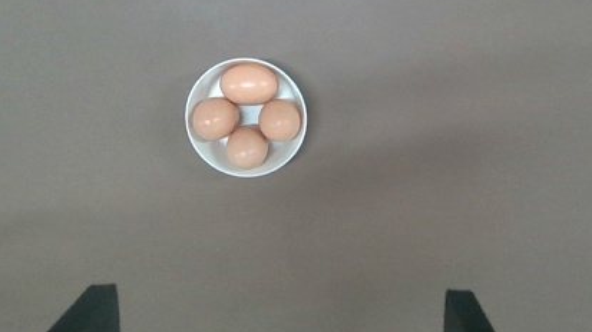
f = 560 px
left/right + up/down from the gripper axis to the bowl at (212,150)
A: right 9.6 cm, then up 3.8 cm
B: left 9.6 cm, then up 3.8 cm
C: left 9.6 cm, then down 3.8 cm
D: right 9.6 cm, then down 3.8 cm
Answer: C
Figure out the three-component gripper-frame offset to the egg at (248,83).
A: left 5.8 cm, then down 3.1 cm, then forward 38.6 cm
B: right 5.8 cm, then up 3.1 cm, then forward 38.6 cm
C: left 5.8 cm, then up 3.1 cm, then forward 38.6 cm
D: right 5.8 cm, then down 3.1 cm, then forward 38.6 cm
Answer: C
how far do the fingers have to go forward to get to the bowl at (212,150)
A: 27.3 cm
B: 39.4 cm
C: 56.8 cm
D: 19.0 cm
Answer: B
